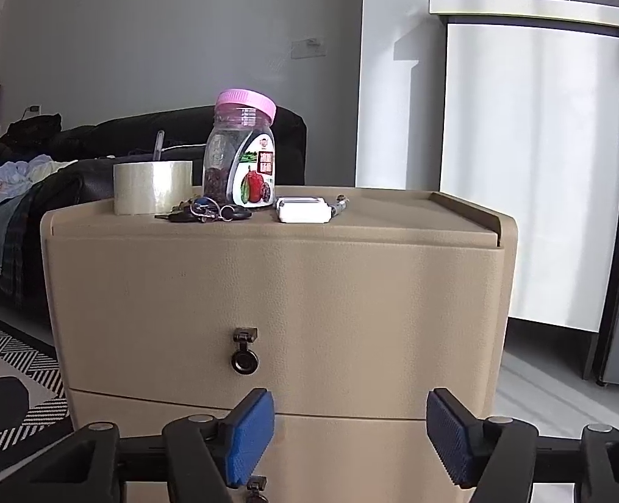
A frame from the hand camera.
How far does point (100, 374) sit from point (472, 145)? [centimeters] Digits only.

95.1

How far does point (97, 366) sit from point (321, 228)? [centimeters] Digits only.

25.0

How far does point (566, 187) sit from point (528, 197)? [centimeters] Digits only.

9.9

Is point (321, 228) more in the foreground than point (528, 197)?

Yes

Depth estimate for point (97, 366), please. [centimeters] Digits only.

39.5

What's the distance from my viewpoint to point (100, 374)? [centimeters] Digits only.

39.5

